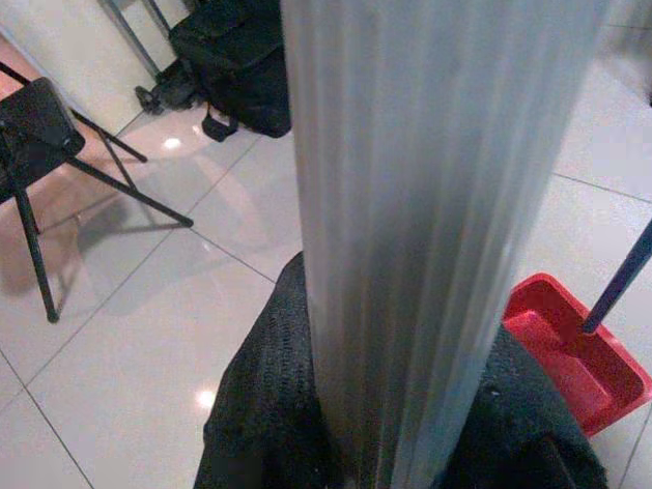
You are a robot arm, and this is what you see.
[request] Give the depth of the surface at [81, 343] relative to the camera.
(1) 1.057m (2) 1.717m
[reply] 1
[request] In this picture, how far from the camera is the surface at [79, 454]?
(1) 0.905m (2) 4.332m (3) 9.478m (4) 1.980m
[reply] 1
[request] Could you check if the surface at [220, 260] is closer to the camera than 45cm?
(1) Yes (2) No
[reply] 2
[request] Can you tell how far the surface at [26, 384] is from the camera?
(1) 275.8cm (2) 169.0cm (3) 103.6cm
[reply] 3
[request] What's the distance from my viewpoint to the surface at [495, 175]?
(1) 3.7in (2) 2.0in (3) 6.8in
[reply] 2
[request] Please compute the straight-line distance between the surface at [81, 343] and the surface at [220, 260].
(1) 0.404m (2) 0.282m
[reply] 1
